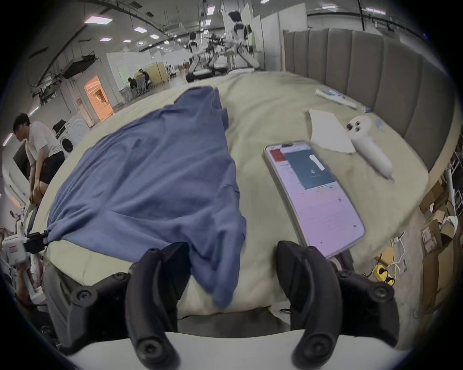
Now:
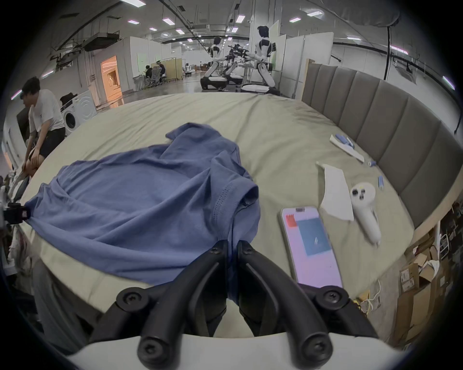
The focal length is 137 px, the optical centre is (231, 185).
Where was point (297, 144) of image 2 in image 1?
[281, 100]
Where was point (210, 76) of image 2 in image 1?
[194, 71]
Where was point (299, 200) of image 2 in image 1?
[286, 138]
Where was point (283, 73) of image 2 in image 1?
[266, 52]
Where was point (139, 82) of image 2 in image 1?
[126, 94]
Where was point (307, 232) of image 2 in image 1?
[299, 164]
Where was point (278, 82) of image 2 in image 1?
[263, 62]
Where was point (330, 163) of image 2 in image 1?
[318, 109]
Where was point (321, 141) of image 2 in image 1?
[307, 95]
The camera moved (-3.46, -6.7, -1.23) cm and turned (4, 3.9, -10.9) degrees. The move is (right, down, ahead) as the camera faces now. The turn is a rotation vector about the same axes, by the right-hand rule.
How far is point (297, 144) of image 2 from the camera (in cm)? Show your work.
Same point in image 1: (281, 100)
Lens distortion: too large to triangulate
Depth by eye ≈ 34.9 cm
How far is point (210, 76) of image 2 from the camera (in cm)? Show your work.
Same point in image 1: (194, 71)
Lens distortion: too large to triangulate
Depth by eye ≈ 290.9 cm
